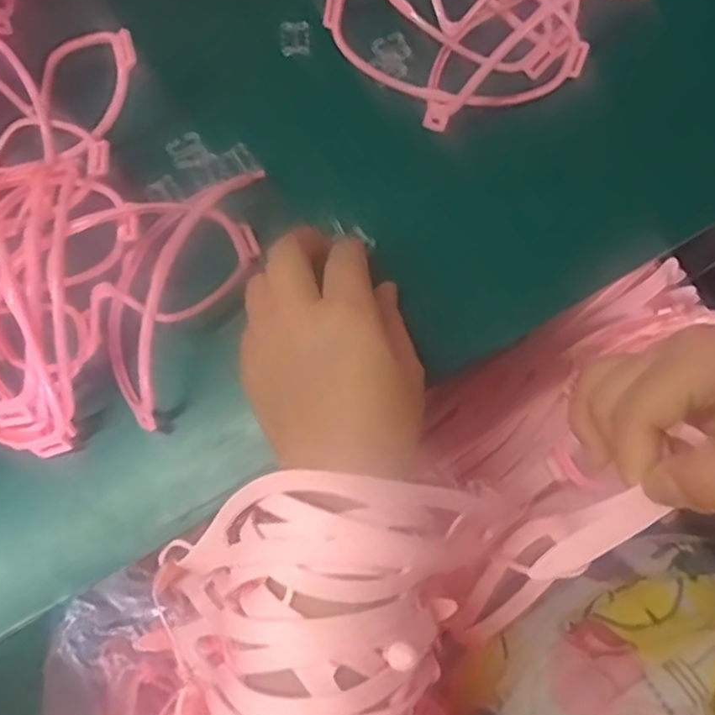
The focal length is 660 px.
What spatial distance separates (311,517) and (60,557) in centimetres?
14.3

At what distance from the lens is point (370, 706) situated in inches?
10.21

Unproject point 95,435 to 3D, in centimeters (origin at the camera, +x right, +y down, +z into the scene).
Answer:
(-13.4, 4.0, 34.2)

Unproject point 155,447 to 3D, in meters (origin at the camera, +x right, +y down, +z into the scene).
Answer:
(-0.102, 0.045, 0.338)

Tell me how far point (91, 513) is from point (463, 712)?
0.227 metres

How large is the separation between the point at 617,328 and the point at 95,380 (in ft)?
1.124

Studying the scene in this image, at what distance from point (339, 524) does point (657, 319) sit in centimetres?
32.2

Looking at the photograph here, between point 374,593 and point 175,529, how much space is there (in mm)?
115

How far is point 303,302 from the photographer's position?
0.930 feet

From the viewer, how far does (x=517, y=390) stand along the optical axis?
48.1cm

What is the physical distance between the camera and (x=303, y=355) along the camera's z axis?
0.909 feet

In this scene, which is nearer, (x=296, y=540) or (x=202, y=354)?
(x=296, y=540)

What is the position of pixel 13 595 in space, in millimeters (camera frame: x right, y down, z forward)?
(-161, 111, 315)

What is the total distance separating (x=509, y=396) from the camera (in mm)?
483

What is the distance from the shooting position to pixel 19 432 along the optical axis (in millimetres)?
320

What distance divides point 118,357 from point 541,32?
11.08 inches

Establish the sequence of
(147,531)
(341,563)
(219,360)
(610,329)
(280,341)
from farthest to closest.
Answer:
(610,329) > (219,360) > (147,531) > (280,341) > (341,563)

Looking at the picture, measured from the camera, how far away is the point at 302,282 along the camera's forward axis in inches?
11.36

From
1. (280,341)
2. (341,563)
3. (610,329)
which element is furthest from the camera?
(610,329)

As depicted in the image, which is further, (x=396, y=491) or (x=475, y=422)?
(x=475, y=422)

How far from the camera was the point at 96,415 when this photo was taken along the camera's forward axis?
34.4cm

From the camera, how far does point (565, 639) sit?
35.2 cm

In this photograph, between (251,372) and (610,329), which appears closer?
(251,372)
